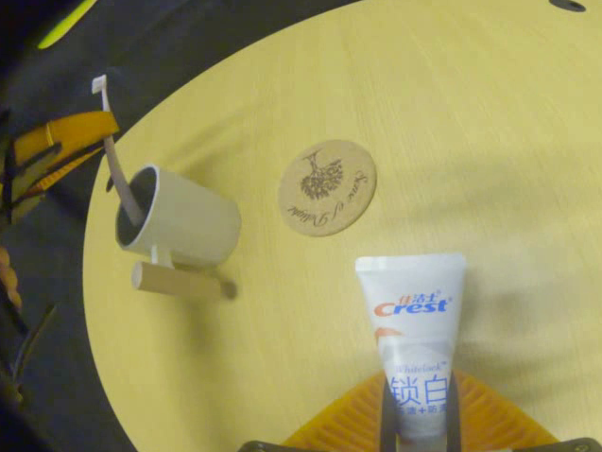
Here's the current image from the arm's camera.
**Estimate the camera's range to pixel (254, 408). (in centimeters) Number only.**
21.6

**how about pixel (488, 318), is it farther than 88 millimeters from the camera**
yes

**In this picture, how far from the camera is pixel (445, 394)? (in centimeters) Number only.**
10.3

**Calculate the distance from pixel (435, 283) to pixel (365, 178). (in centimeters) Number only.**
13.7

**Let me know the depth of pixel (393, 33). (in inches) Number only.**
11.7

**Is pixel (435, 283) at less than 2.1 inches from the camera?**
no

